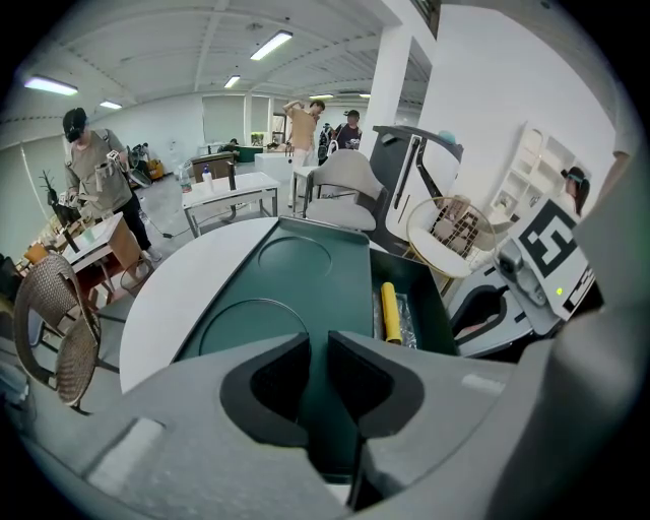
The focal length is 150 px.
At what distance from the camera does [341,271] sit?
16.8 centimetres

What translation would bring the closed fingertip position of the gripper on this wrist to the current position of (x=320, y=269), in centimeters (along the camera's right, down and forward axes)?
(-1.0, -4.0, 5.6)

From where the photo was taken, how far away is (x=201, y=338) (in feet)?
0.30

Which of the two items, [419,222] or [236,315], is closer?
[236,315]

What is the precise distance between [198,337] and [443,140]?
4.635 feet

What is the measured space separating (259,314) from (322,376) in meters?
0.07

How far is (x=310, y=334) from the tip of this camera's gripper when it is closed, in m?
0.02

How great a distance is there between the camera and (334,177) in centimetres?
105.0

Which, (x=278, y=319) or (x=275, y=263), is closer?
(x=278, y=319)

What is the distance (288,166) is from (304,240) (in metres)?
4.01

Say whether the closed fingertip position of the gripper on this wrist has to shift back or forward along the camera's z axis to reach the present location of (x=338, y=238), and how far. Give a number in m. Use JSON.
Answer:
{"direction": "forward", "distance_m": 0.105}

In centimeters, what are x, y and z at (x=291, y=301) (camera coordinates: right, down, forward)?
(-2.7, 3.9, 13.3)

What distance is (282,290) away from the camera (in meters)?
0.14

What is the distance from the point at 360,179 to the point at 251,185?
815 mm

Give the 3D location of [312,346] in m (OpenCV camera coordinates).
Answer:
(-0.007, 0.069, 0.108)

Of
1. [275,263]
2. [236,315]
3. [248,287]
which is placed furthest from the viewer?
[275,263]

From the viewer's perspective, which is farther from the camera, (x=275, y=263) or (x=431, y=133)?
(x=431, y=133)

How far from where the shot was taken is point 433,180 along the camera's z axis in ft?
2.92

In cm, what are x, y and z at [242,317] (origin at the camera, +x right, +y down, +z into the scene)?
(-6.5, 4.9, 11.3)

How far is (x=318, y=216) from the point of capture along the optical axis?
902 mm

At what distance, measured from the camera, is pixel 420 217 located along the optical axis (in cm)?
101.7

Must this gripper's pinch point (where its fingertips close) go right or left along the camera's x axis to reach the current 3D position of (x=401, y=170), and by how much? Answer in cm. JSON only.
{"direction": "right", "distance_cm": 60.9}

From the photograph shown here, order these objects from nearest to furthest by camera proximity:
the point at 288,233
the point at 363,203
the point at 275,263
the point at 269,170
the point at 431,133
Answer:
1. the point at 275,263
2. the point at 288,233
3. the point at 431,133
4. the point at 363,203
5. the point at 269,170

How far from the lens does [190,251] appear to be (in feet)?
0.82

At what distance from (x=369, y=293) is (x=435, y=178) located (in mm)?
1212

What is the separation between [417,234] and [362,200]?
0.61 m

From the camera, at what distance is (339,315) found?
12.9 cm
